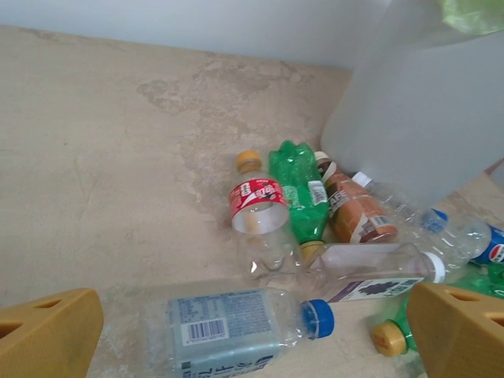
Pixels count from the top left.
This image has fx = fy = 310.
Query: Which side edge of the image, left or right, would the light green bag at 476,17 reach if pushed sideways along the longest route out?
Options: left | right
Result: left
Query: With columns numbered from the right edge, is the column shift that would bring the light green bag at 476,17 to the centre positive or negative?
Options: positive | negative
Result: positive
